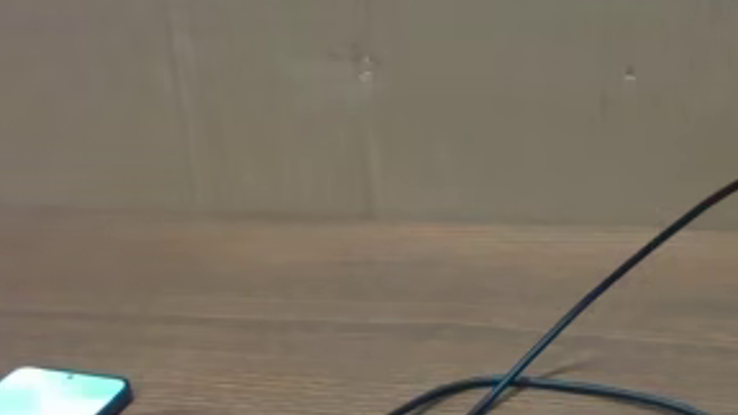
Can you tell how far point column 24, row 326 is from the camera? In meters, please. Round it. 0.55 m
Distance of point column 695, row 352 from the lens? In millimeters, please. 448 mm
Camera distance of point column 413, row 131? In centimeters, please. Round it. 63 cm
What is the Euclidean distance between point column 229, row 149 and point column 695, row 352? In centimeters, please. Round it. 39 cm
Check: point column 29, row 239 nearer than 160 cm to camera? Yes
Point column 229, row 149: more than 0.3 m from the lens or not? Yes
